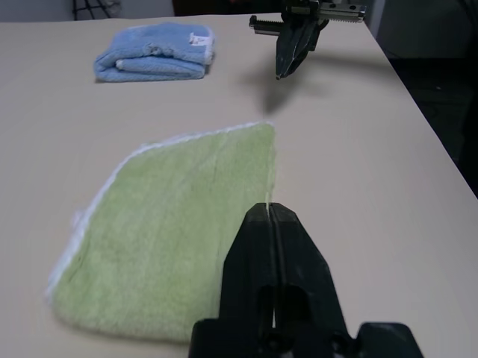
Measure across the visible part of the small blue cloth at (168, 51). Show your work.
Real size ≈ 16.1 cm
Edges: (102, 54), (213, 49)
Apparent size = √((213 - 102)² + (54 - 49)²) = 111 px
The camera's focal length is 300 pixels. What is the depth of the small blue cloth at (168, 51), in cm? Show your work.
Distance = focal length × real size / apparent size = 300 × 16.1 / 111 = 43.5 cm
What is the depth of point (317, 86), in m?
0.390
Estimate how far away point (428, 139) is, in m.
0.294
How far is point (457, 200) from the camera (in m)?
0.234
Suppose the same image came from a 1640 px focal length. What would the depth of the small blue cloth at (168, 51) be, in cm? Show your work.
Distance = focal length × real size / apparent size = 1640 × 16.1 / 111 = 237.9 cm
